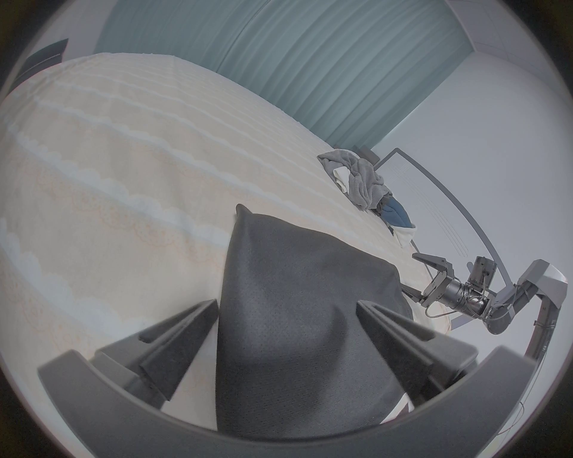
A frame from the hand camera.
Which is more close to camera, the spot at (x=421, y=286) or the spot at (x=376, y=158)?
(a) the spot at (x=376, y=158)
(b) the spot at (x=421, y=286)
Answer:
(b)
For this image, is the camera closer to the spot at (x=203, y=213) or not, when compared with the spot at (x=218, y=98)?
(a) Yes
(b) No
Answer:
(a)
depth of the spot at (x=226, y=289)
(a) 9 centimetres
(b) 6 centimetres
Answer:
(a)
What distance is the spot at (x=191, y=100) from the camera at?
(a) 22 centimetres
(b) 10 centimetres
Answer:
(a)
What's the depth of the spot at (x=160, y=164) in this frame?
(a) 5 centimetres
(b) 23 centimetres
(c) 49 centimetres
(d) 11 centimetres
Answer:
(d)
